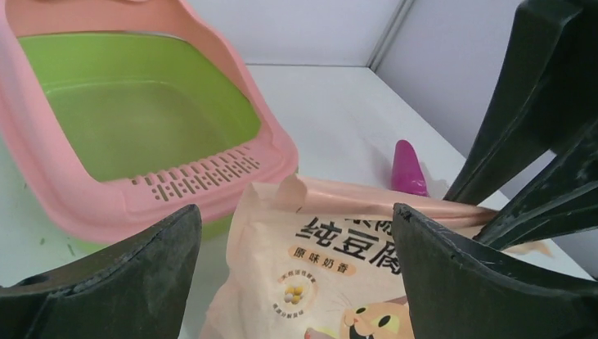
depth reading for the surface at (x=528, y=322)	6.1 cm.
measured depth of the surface at (x=137, y=59)	56.3 cm.
depth to the surface at (x=359, y=98)	82.6 cm.
measured distance the surface at (x=369, y=49) to the surface at (x=359, y=98)	23.6 cm.
nearer the camera, the surface at (x=369, y=49) or the surface at (x=371, y=134)	The surface at (x=371, y=134).
the surface at (x=443, y=81) range from camera	87.7 cm.
estimated 3D distance, the surface at (x=528, y=322) to the surface at (x=371, y=134)	68.3 cm.
